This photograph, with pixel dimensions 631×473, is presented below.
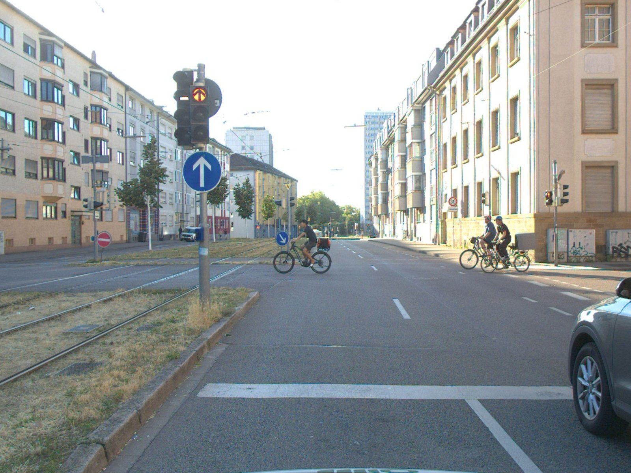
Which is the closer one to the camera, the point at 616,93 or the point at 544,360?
the point at 544,360

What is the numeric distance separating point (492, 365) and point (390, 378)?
142cm

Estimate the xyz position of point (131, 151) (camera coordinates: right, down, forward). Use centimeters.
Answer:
(-1970, -870, 6874)

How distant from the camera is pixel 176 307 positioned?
11.5 meters

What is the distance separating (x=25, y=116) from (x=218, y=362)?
43538 millimetres

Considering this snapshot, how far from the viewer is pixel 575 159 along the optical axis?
1069 inches

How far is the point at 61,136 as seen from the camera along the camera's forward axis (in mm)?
49511

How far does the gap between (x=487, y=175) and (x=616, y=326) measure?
31223 millimetres

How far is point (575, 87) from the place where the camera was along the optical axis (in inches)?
1067

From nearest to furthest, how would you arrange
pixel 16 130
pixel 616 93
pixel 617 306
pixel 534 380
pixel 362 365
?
pixel 617 306, pixel 534 380, pixel 362 365, pixel 616 93, pixel 16 130

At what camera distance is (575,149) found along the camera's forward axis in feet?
89.1

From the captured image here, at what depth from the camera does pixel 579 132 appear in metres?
27.1

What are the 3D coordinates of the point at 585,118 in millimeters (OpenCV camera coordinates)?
(11627, -4869, 27126)

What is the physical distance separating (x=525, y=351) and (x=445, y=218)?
3967 centimetres

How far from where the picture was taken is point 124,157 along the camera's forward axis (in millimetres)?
66308

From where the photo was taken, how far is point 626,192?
88.9 ft

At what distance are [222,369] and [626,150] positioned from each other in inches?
999

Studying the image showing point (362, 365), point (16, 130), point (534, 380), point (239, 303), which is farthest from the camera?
point (16, 130)

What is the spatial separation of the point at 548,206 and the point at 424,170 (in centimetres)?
2784

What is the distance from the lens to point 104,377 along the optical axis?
5.93 metres

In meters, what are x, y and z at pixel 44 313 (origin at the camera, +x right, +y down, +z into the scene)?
(-4.84, 1.31, 11.55)

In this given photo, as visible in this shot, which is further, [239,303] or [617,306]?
[239,303]

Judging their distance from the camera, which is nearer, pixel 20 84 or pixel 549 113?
pixel 549 113
